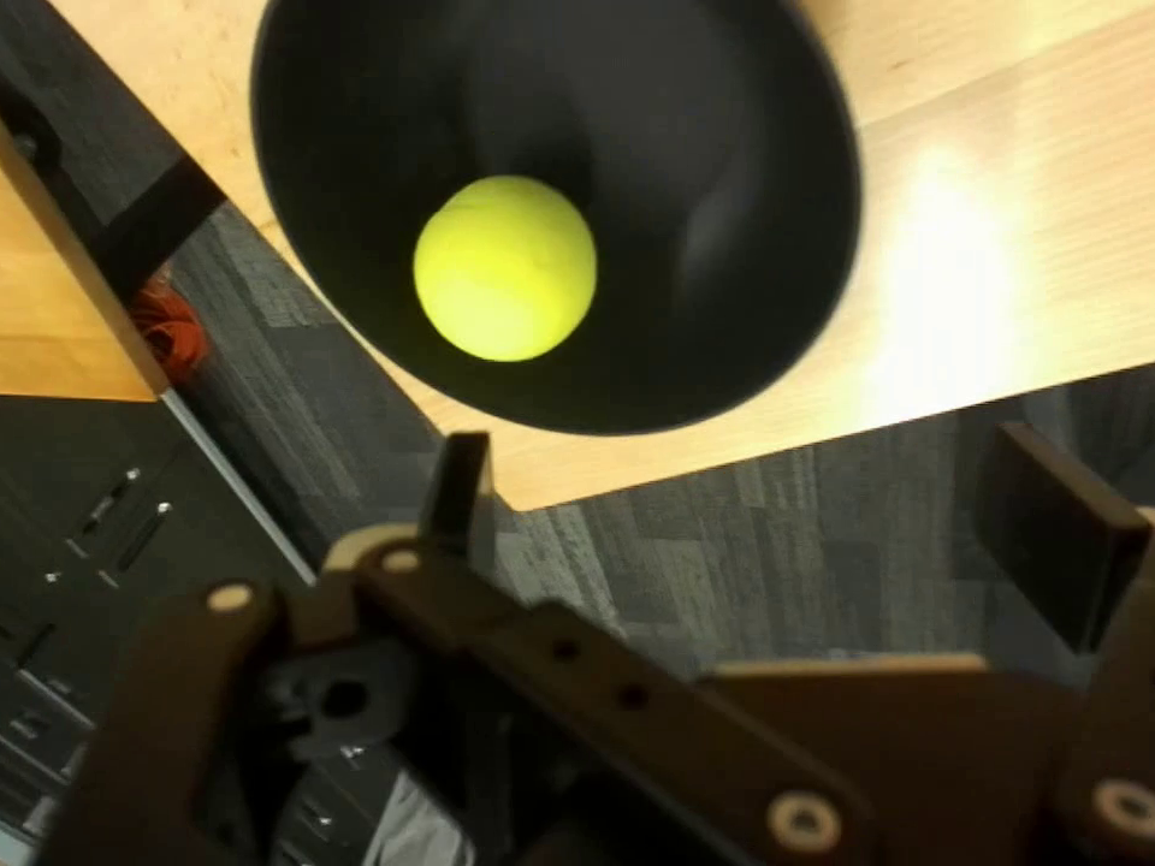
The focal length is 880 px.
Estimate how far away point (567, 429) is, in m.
0.293
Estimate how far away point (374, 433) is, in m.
1.571
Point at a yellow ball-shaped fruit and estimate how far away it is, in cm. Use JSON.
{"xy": [504, 270], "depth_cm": 26.8}
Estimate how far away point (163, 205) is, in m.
0.819
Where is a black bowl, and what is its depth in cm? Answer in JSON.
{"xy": [708, 325], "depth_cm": 29.0}
